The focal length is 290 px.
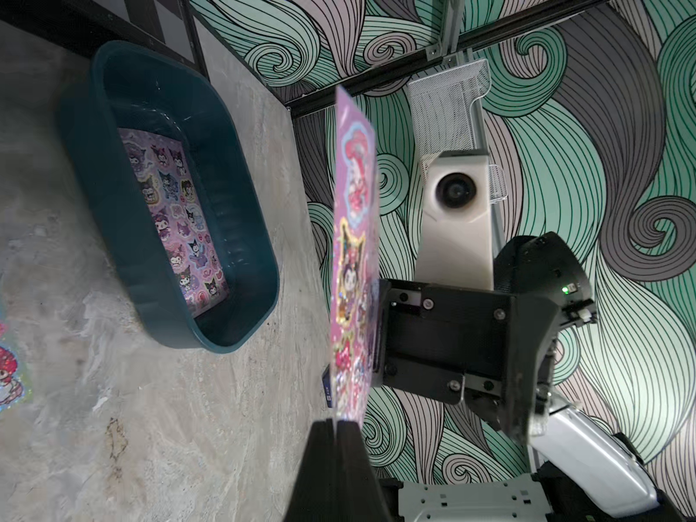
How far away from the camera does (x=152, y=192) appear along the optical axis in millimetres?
284

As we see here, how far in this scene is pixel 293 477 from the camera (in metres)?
0.44

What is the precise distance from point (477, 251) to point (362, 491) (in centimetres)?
16.0

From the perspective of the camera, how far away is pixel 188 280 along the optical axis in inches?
12.08

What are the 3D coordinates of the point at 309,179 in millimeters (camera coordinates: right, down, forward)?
(-103, -199, 772)

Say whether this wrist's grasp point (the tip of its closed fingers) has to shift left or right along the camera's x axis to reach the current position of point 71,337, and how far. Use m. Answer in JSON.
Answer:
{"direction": "left", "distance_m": 0.192}

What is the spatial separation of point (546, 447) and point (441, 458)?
0.52 meters

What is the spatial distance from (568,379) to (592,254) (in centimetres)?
26.4

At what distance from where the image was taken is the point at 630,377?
2.121 ft

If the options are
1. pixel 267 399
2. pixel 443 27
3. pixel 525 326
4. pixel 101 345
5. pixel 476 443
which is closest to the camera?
pixel 525 326

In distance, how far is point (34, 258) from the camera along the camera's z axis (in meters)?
0.18

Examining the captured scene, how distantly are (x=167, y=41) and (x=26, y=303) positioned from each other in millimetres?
259

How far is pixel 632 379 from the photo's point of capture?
646mm

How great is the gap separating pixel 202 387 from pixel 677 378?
0.89 meters

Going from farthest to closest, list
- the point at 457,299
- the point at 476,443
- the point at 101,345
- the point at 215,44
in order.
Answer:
the point at 476,443 > the point at 215,44 > the point at 101,345 > the point at 457,299

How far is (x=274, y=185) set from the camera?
0.57 m

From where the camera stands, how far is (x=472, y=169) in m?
0.18

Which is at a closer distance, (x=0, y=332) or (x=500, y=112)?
(x=0, y=332)

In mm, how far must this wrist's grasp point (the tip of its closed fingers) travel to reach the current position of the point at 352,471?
26

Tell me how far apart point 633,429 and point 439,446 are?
0.40m

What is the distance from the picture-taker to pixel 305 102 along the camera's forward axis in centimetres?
74.6

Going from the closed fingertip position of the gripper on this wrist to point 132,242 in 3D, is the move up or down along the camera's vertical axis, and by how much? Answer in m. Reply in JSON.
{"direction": "up", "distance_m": 0.065}

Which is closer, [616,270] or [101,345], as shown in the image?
[101,345]

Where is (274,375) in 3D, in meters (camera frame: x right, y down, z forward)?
(-0.115, 0.165, 0.443)

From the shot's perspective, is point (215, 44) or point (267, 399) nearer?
point (267, 399)

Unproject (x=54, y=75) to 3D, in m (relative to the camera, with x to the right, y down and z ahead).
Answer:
(-0.229, -0.135, 0.218)

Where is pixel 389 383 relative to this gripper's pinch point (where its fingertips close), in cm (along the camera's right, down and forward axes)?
(3.3, 2.8, 11.0)
